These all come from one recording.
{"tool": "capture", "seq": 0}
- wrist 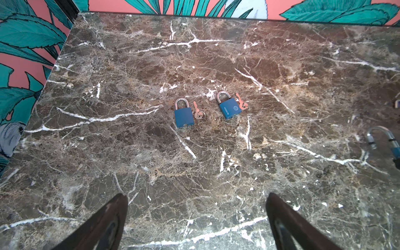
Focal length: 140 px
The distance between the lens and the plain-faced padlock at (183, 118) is 29.7 cm.
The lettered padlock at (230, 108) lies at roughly 30.3 cm from the camera.
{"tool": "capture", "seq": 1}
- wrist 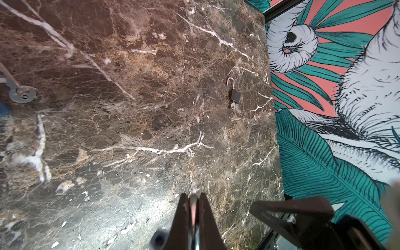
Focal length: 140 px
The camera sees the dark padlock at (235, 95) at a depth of 38.1 cm.
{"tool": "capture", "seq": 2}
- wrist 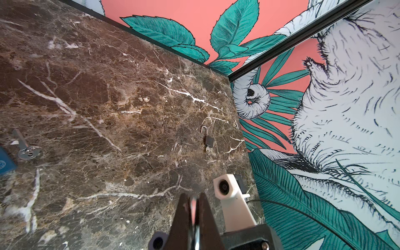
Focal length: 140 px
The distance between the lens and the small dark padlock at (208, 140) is 45.1 cm.
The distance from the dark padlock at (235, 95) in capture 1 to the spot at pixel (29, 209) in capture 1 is 39.7 cm.
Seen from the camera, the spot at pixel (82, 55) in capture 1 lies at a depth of 18.6 cm.
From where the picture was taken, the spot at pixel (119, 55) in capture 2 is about 32.3 cm away.
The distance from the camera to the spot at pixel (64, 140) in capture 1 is 17.0 cm.
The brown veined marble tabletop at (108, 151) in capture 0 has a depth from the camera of 28.4 cm.
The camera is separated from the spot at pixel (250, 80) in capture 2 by 70.1 cm.
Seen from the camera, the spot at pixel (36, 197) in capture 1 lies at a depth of 15.4 cm.
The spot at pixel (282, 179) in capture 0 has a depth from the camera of 27.0 cm.
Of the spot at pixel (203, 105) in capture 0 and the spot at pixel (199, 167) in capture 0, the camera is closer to the spot at pixel (199, 167) in capture 0.
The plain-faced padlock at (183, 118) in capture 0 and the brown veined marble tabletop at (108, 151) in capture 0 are 16.4 cm apart.
